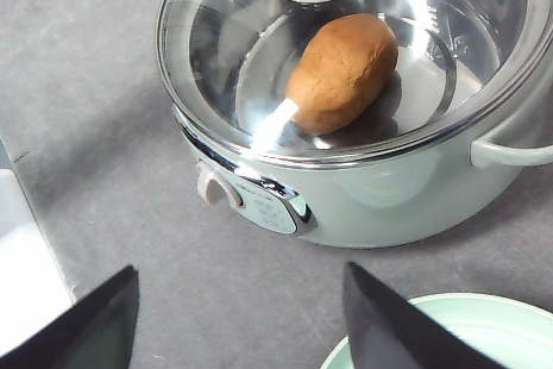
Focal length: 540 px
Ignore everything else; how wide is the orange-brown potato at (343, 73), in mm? 57 mm
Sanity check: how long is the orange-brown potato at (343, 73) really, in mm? 88 mm
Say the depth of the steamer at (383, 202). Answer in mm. 299 mm
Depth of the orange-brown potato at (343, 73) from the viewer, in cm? 34.4 cm
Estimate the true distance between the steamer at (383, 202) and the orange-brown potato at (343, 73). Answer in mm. 91 mm
